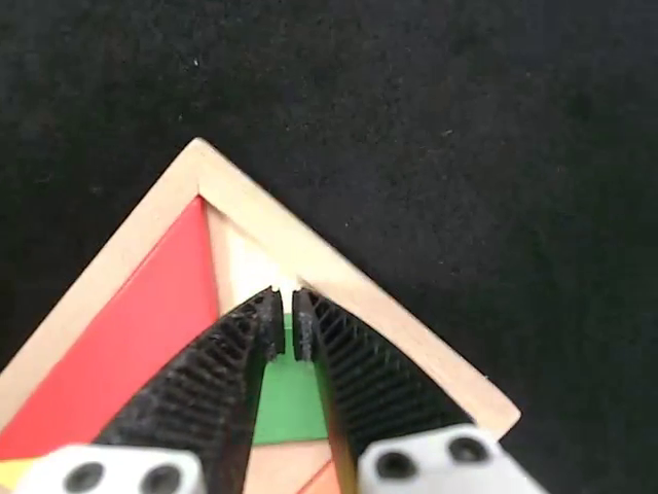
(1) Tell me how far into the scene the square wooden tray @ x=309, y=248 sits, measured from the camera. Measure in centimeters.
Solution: 13.3
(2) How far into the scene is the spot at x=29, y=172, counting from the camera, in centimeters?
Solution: 12.7
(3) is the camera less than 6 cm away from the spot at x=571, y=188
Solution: no
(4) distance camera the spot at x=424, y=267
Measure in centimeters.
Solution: 14.0
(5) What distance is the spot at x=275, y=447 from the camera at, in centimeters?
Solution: 14.2
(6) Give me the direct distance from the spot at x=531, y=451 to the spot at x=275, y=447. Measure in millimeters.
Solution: 85
